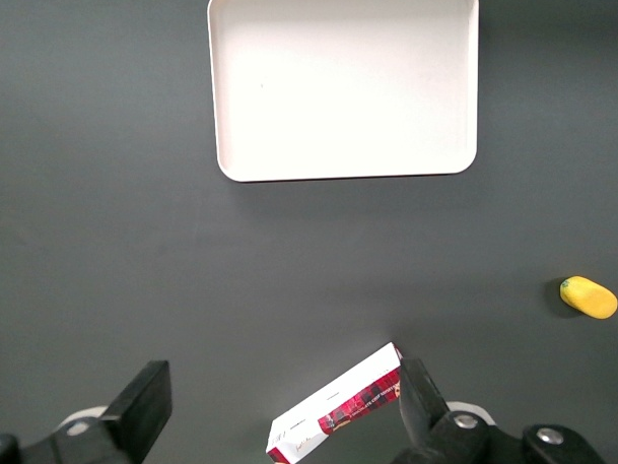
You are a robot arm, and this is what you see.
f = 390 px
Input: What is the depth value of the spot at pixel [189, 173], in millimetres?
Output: 592 millimetres
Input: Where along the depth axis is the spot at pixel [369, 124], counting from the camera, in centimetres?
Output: 58.2 centimetres
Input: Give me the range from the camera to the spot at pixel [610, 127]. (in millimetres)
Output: 583 millimetres
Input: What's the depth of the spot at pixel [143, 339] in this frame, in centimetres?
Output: 62.6 centimetres
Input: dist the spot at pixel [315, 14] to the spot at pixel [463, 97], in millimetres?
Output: 246 millimetres
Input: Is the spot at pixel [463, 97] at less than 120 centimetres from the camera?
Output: yes
